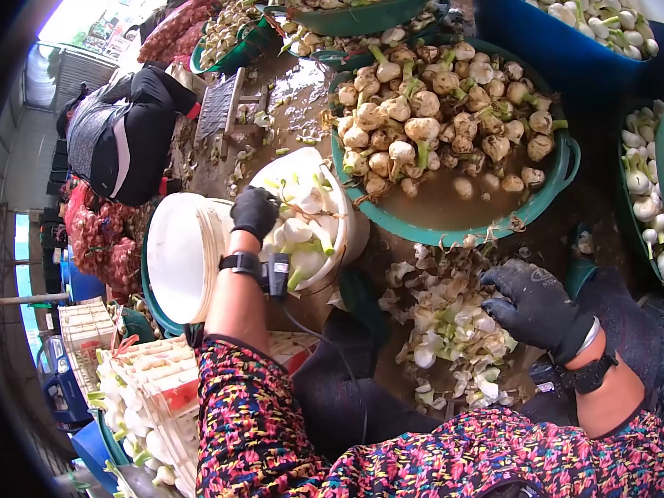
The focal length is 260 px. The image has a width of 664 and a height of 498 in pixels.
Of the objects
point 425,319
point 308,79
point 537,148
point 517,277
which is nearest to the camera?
point 517,277

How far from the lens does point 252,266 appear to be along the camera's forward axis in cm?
34.5

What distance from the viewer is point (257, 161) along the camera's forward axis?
2.940ft

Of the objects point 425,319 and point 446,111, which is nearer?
point 446,111

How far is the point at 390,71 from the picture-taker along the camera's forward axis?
0.456m

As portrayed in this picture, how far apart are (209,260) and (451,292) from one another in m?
0.540

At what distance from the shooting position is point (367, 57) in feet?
1.791

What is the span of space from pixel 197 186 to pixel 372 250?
2.905 ft

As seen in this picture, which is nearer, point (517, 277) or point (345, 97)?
point (517, 277)

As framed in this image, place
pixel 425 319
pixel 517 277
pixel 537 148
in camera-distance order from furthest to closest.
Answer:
1. pixel 425 319
2. pixel 537 148
3. pixel 517 277

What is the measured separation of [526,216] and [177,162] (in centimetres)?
150.1

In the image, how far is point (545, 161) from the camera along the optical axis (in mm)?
392

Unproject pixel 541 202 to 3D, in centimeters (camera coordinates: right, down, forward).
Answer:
(40.6, -9.3, 37.2)

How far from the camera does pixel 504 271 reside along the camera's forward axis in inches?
9.02

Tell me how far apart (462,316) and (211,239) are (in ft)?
1.920

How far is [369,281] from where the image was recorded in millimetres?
693

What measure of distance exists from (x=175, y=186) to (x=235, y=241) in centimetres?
87.3

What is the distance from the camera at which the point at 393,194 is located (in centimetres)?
53.9

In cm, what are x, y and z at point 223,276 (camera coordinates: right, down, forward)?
(-15.2, 3.8, 33.3)

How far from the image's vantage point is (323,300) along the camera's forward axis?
2.545ft

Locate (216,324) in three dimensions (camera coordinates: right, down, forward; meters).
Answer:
(-0.142, 0.089, 0.277)

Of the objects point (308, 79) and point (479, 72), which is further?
point (308, 79)

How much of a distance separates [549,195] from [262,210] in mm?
545
